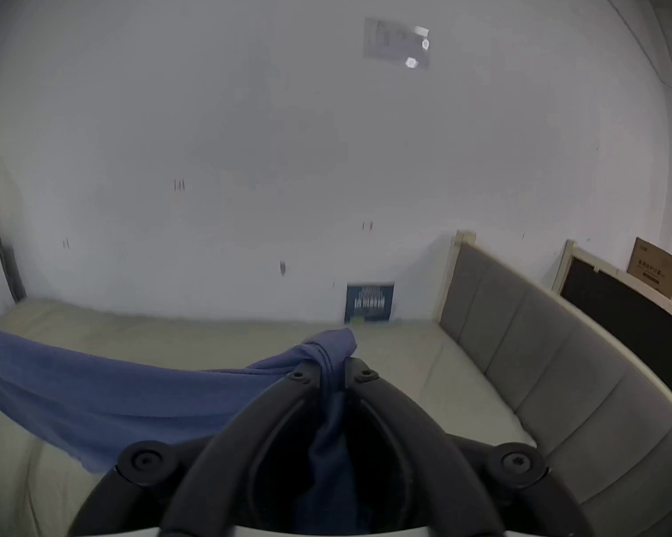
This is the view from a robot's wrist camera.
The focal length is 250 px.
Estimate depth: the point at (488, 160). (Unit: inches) Approximately 29.9 in
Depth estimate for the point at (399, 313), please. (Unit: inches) Approximately 37.9 in
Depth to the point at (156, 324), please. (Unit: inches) Approximately 28.3 in
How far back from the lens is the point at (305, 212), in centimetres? Approximately 75.7 cm
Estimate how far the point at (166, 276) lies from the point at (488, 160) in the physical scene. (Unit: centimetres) Approximately 123.8 cm
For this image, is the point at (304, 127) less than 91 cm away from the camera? Yep
